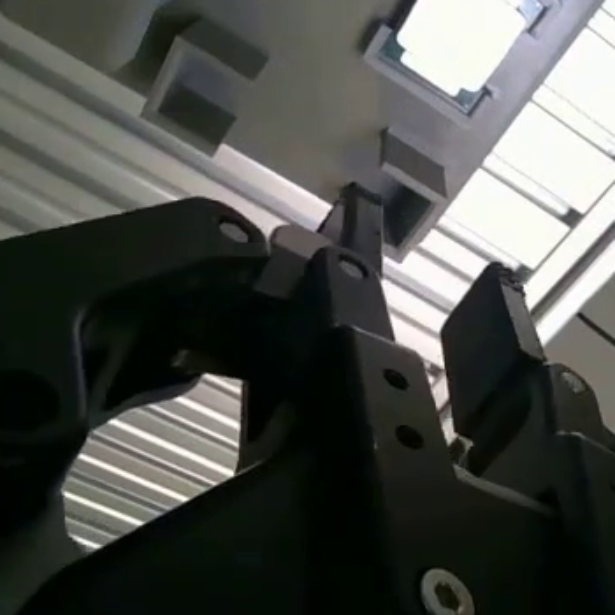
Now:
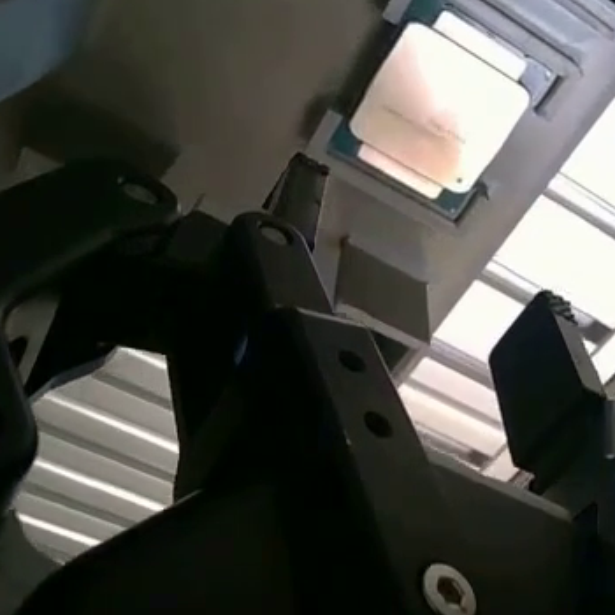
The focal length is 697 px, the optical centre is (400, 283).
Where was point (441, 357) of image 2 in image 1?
[448, 232]
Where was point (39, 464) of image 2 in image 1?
hidden
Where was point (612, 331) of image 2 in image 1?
[582, 216]
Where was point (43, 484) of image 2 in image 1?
hidden
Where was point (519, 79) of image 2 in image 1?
[517, 7]
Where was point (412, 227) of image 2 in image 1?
[436, 118]
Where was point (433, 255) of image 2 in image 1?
[450, 143]
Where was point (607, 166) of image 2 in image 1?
[579, 80]
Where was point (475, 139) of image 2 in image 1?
[484, 52]
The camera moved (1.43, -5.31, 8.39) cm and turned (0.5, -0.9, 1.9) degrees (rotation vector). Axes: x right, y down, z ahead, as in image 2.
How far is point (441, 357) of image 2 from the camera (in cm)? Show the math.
Same point in image 1: (448, 232)
Lens distortion: small
Corrected for the turn = (448, 232) rotated by (-0.5, 0.9, -1.9) degrees = (457, 236)
Parallax in y = 236 - 357 = -121 px
Pixels from centre = 236 - 283 = -47 px
Depth = (focal length * move down - pixels from centre * move ahead) / parallax = (697 * (-5.31) - (-47) * 8.39) / (-121) = (-3701.07 - (-394.33)) / (-121) = -3306.74 / (-121) = 27.3 cm
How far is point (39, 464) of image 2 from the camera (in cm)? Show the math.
Same point in image 1: hidden, so can't triangulate
Depth ≈ 30.0 cm
